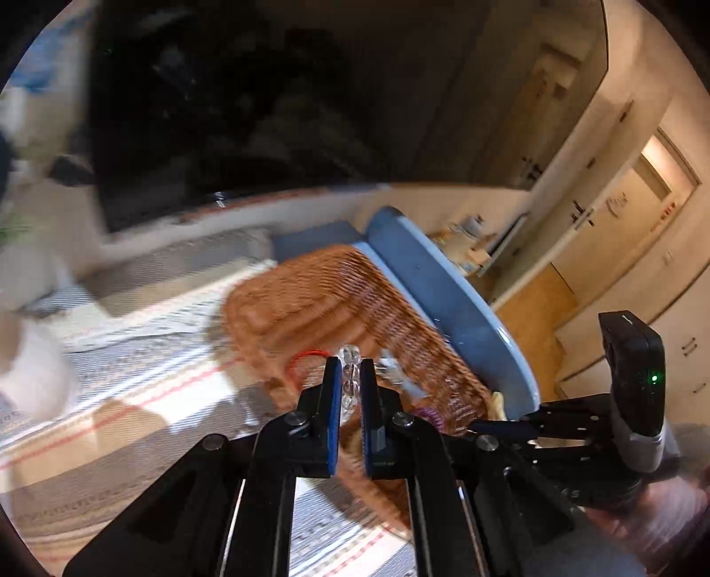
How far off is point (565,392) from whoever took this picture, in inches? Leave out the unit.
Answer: 56.5
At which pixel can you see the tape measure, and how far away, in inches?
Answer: no tape measure visible
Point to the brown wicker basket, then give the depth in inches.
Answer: (311,293), 13.1 inches
